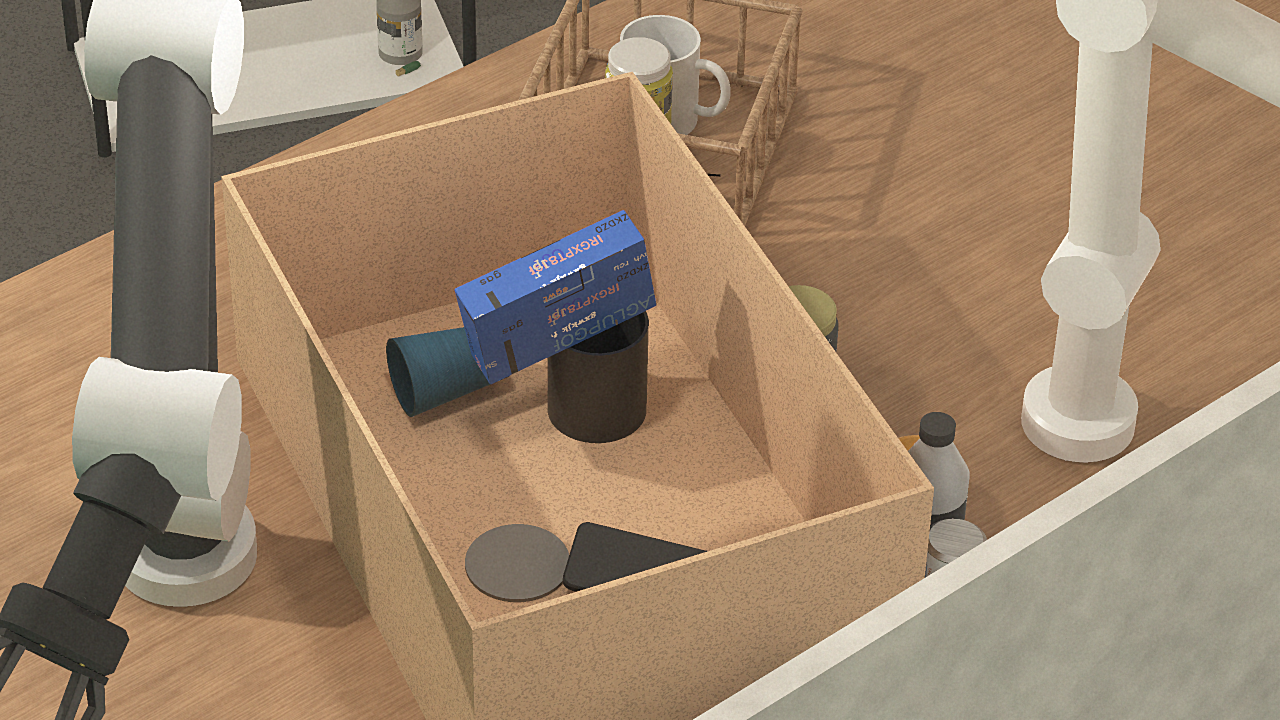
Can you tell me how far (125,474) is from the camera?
2.412 metres

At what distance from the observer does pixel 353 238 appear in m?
3.040

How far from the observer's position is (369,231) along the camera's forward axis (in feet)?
9.982

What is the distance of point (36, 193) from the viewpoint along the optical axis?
4.511 m

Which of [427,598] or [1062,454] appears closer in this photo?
[427,598]

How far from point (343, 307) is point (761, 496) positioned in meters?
0.443

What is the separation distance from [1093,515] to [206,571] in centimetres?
97.1

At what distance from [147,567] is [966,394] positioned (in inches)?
30.56

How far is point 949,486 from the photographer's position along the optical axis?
277.5 cm

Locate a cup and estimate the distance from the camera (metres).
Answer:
[432,369], 2.983 metres

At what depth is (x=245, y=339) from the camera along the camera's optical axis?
3.025 m

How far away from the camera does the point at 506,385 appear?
305.9 cm

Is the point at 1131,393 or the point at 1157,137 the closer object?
the point at 1131,393

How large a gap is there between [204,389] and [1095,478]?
26.75 inches

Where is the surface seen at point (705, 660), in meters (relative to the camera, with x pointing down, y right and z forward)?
(0.244, 0.053, 2.675)

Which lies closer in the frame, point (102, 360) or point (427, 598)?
point (102, 360)

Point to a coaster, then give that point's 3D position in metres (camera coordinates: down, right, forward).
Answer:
(516, 563), at (0.178, -0.108, 2.883)

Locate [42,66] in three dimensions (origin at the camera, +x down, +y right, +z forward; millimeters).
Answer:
(-420, -855, 4723)

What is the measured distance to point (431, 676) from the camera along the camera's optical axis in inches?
106.20
